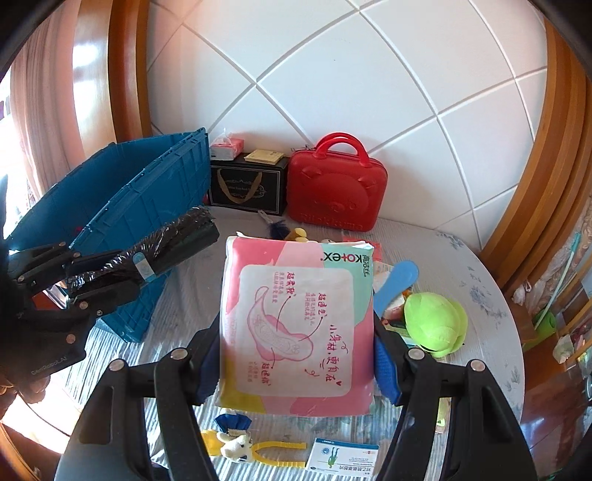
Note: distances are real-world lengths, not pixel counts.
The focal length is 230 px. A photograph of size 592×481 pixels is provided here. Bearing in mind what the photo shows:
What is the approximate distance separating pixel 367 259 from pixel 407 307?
0.364 meters

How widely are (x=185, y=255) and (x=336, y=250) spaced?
0.121 metres

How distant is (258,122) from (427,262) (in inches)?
29.06

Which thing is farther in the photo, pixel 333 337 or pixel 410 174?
pixel 410 174

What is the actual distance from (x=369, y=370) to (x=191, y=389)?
0.229ft

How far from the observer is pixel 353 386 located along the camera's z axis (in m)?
0.078

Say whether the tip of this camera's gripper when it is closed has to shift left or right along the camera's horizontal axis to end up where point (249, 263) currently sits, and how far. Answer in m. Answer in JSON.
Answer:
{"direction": "left", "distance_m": 0.020}

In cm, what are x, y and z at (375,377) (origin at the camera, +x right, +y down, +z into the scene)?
(3.4, 5.5, 8.3)

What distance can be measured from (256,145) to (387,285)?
0.630 m

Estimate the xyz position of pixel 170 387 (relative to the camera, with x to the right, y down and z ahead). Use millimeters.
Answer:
(-40, 44, 55)

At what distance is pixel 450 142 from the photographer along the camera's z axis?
582 mm

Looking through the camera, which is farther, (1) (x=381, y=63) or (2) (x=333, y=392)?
(1) (x=381, y=63)

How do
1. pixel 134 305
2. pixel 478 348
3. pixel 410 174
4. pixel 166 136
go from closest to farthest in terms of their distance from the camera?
1. pixel 134 305
2. pixel 478 348
3. pixel 166 136
4. pixel 410 174

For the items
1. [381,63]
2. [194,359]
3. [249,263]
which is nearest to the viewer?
[194,359]

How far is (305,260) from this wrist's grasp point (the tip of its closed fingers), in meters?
0.047

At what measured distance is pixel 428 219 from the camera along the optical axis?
80.4 cm

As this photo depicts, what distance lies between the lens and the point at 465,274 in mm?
638

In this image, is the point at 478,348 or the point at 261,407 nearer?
the point at 261,407

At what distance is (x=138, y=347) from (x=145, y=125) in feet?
2.515

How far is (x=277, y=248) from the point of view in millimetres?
97

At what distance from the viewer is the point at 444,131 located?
563 millimetres

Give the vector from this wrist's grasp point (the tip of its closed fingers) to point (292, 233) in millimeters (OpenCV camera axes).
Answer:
(-9, -73, 362)

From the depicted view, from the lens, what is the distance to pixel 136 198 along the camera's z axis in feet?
1.031

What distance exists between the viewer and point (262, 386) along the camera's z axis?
0.078 m

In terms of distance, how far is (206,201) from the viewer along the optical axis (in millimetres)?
779

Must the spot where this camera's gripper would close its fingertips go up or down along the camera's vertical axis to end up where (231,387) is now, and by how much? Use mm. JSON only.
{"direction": "down", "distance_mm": 20}

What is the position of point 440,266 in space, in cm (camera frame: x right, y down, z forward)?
(49.2, 5.5, 65.8)
